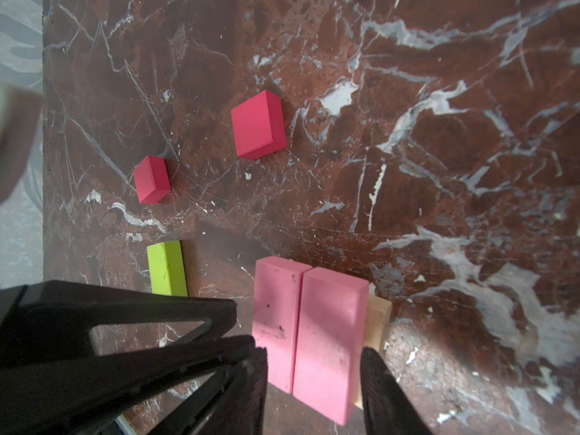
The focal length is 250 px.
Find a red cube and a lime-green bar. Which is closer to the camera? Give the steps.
Red cube: at (258, 115), depth ≈ 14.7 cm
Lime-green bar: at (166, 265), depth ≈ 20.6 cm
Compare the depths: 14.7 < 20.6
Answer: red cube
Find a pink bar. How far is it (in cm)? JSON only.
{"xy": [280, 272], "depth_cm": 12.4}
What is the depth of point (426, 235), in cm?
11.7
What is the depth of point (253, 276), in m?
0.17
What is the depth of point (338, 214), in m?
0.14
